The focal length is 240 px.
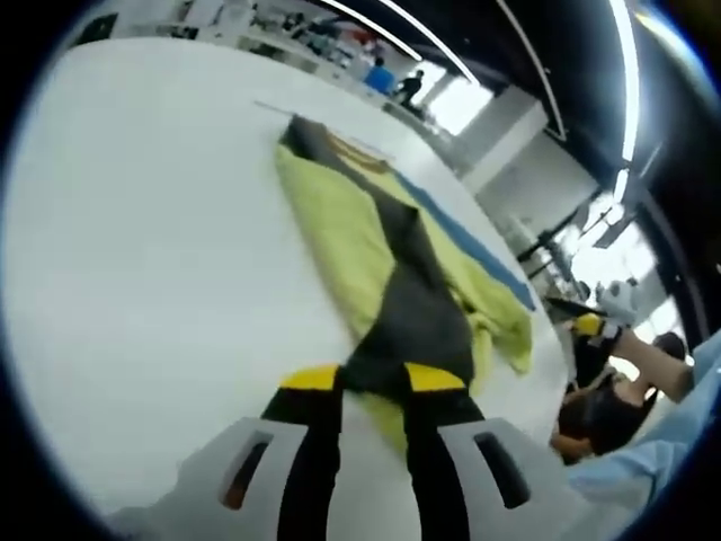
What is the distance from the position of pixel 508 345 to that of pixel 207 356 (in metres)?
0.307

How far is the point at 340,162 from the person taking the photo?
8.93 inches

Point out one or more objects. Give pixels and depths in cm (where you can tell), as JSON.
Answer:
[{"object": "dark grey sleeve", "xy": [418, 321], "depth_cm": 16.2}, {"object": "seated person", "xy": [590, 413]}, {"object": "long blue template", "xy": [479, 253], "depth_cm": 40.7}, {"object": "yellow-green garment", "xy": [338, 221], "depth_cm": 17.7}, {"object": "white table", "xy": [136, 248]}]

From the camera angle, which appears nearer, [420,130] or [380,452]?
[380,452]

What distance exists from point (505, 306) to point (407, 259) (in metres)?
0.144

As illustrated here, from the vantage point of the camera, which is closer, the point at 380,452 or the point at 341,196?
the point at 380,452

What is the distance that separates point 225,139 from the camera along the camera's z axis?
18.3 centimetres

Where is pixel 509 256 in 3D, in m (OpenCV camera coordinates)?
(0.407, -0.024, 0.611)

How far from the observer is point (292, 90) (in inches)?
15.60

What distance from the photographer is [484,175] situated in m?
3.974

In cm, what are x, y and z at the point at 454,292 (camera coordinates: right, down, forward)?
(9.0, 2.9, 24.1)

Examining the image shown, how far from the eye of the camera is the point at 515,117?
310.7cm

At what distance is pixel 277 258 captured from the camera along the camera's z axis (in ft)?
0.482

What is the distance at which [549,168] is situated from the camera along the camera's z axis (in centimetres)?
354.0

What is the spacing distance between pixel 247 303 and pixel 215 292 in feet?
0.062

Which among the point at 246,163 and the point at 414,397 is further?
the point at 246,163

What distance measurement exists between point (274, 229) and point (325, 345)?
8.8 centimetres

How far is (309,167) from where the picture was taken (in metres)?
0.189
